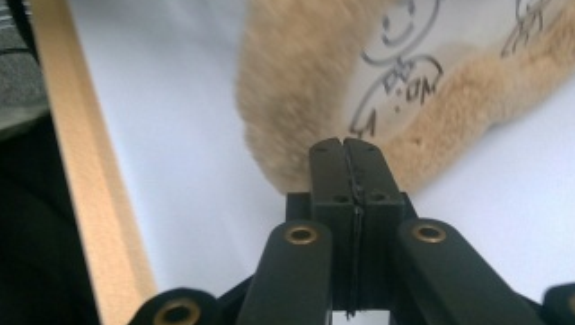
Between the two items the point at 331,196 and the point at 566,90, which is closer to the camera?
the point at 331,196

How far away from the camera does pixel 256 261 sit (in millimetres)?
159

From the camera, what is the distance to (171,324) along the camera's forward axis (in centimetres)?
5.8

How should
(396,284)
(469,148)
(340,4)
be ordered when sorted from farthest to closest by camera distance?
(469,148), (340,4), (396,284)

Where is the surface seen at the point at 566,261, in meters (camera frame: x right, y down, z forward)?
(0.122, 0.043, 0.164)

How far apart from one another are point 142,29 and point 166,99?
0.05 metres

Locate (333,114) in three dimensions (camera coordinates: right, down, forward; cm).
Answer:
(1.3, -1.4, 11.2)

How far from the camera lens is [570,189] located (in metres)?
0.18

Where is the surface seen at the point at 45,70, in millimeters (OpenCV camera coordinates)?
(-133, -51, 220)

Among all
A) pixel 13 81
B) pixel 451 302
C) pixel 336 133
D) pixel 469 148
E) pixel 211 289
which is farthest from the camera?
pixel 13 81

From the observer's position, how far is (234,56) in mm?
207

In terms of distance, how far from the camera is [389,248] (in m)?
0.08

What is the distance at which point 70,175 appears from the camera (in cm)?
18.9

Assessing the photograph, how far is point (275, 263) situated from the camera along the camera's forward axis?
0.07 meters

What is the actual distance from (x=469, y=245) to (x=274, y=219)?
106 millimetres

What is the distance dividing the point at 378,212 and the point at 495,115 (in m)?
0.14

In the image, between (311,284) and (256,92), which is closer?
(311,284)

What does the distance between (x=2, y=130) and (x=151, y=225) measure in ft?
0.58

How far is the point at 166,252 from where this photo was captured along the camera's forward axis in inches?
6.27

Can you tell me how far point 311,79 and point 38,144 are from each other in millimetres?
243

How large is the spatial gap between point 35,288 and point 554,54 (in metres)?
0.29

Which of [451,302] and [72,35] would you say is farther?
[72,35]

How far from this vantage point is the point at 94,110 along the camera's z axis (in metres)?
0.20
